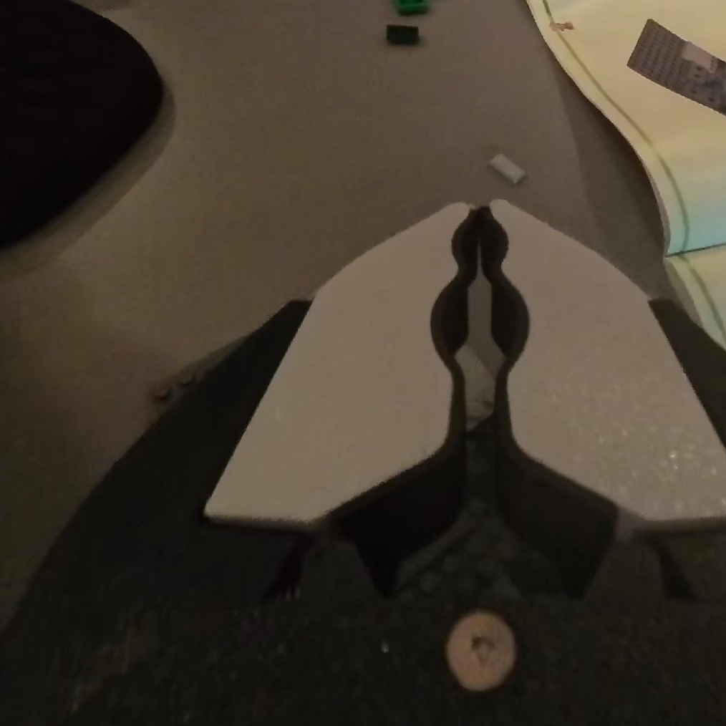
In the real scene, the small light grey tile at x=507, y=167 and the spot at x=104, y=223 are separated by 16.3 centimeters, point to point.
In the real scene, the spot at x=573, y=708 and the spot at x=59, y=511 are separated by 18.7 centimeters, point to point.
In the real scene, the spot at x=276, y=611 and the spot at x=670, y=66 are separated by 30.2 centimeters, point to point.
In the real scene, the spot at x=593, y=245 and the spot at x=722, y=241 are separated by 5.7 centimeters, point to point.
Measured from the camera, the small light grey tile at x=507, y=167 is 23.6 centimeters away.
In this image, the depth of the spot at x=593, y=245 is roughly 22.3 centimeters.
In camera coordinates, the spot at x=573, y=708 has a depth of 5.0 centimeters.
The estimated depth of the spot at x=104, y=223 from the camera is 24.0 centimeters.
